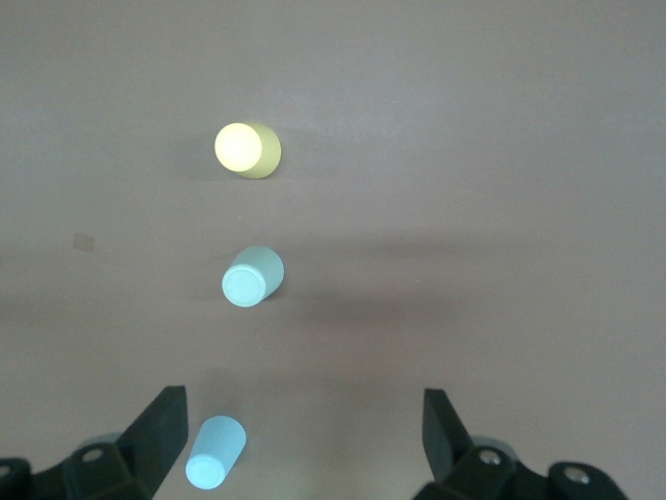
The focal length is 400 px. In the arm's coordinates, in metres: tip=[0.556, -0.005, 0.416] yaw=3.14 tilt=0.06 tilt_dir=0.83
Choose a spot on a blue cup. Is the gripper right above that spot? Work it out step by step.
Blue cup: at (255, 273)
Going straight down, the gripper lands at: (338, 245)
Error right in the picture ≈ -0.099 m
Error up in the picture ≈ -0.021 m
Picture right, in the arm's axes = (cos(yaw), sin(yaw)) = (cos(3.14), sin(3.14)) = (-1.000, 0.002)
Picture up, in the arm's axes = (-sin(yaw), cos(yaw)) = (-0.002, -1.000)
Move = error right * picture right + error up * picture up = -0.099 * (-1.000, 0.002) + (-0.021) * (-0.002, -1.000) = (0.099, 0.021) m
Goal = tip + move = (0.556, -0.005) + (0.099, 0.021) = (0.655, 0.016) m
Length of the move = sqrt(0.099^2 + 0.021^2) = 0.101 m
Lined up (within 0.02 m)? 0.101 >= 0.02, so no
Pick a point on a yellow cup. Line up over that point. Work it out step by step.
Yellow cup: at (248, 150)
Going straight down, the gripper lands at: (338, 245)
Error right in the picture ≈ -0.102 m
Error up in the picture ≈ 0.128 m
Picture right, in the arm's axes = (cos(yaw), sin(yaw)) = (cos(3.14), sin(3.14)) = (-1.000, 0.002)
Picture up, in the arm's axes = (-sin(yaw), cos(yaw)) = (-0.002, -1.000)
Move = error right * picture right + error up * picture up = -0.102 * (-1.000, 0.002) + 0.128 * (-0.002, -1.000) = (0.102, -0.128) m
Goal = tip + move = (0.556, -0.005) + (0.102, -0.128) = (0.658, -0.133) m
Length of the move = sqrt(0.102^2 + (-0.128)^2) = 0.164 m
Lined up already (within 0.02 m)? 0.164 >= 0.02, so no
